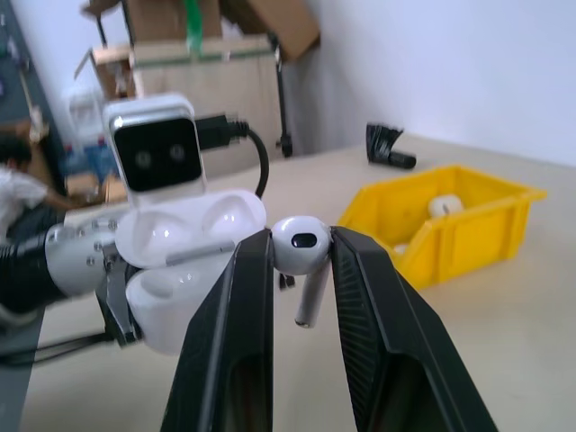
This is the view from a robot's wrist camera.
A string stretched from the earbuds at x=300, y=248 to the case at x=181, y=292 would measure 2.1 inches.
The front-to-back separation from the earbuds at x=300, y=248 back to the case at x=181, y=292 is 1.1 inches.
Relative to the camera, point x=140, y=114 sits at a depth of 6.9 inches.
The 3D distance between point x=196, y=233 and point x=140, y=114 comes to 2.7 inches.
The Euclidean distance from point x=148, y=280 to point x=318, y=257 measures 2.7 inches.
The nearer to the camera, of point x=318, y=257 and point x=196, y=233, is point x=318, y=257.
